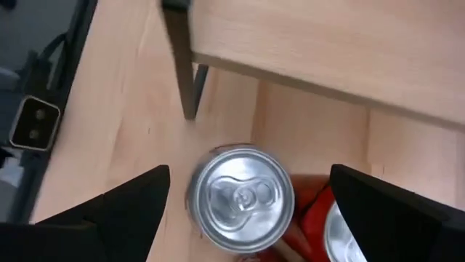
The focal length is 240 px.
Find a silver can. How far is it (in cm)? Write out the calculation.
Pixel: (241, 191)
Edge pixels: (216, 244), (266, 153)
Size in the image = sqrt((266 - 216)^2 + (244 - 153)^2) = 104 px
Real size: about 5.7 cm
Depth = focal length * real size / size in the image = 240 * 5.7 / 104 = 13.2 cm
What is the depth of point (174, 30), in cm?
9.6
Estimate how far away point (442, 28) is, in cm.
13.5
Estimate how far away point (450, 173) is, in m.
0.278
